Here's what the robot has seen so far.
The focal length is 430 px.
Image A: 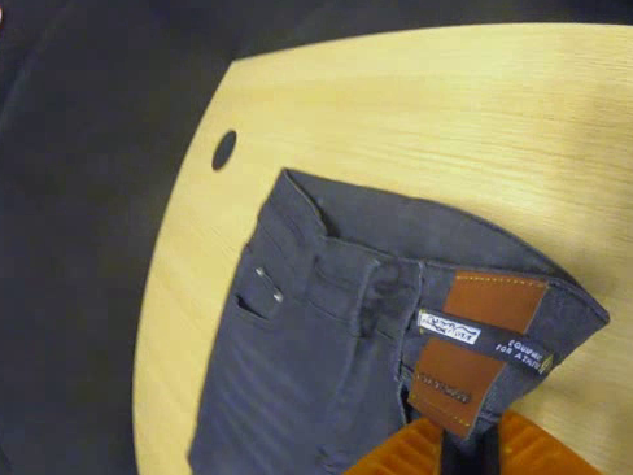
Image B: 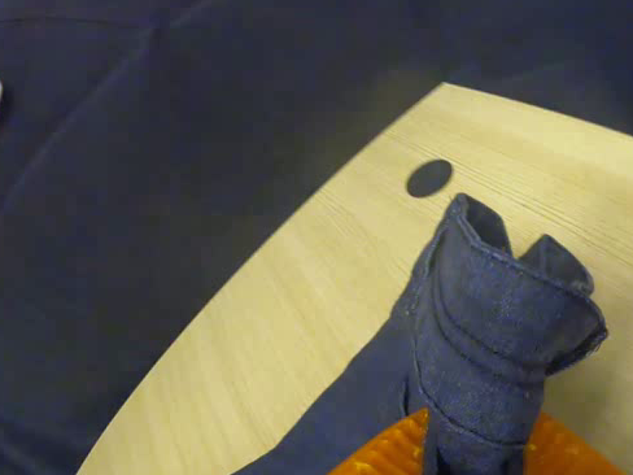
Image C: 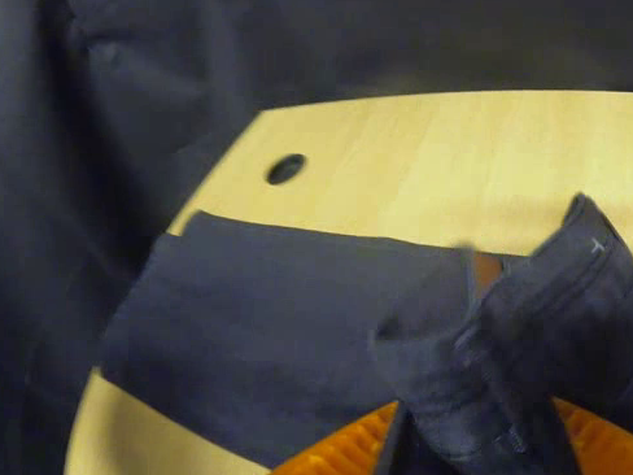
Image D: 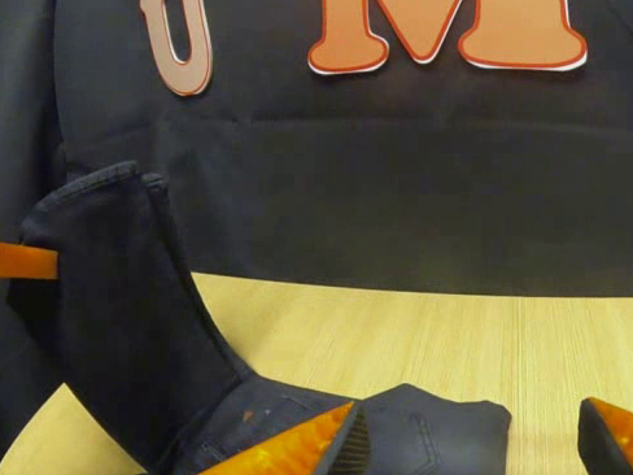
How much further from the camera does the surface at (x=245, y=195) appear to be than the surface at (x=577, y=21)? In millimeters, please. ~377 millimeters
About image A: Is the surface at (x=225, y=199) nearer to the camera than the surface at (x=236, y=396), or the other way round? The surface at (x=236, y=396)
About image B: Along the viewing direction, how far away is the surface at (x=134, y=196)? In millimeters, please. ~443 millimeters
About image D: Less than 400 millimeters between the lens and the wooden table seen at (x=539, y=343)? No
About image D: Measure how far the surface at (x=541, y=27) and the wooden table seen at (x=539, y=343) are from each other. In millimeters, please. ~452 millimeters
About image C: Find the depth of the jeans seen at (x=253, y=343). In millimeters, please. ~329 millimeters
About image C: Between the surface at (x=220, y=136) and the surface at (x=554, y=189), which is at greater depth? The surface at (x=220, y=136)
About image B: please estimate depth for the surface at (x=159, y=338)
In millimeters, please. ~564 millimeters
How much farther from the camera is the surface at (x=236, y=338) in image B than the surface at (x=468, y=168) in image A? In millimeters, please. 239 millimeters
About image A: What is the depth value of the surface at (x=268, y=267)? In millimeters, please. ~339 millimeters
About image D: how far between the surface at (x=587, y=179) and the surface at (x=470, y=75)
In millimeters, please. ~210 millimeters
